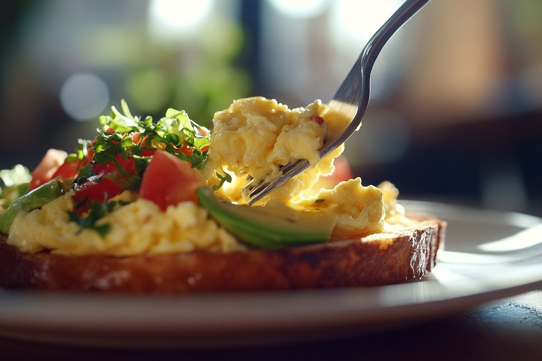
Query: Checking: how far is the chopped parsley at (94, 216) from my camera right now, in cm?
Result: 20.6 centimetres
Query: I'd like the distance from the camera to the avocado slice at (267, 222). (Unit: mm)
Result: 208 millimetres
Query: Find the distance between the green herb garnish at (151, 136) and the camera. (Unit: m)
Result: 0.243 metres
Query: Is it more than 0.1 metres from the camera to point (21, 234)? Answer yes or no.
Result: Yes
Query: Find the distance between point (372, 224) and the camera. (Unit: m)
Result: 0.234 metres
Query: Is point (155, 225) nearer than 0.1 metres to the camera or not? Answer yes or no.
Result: No
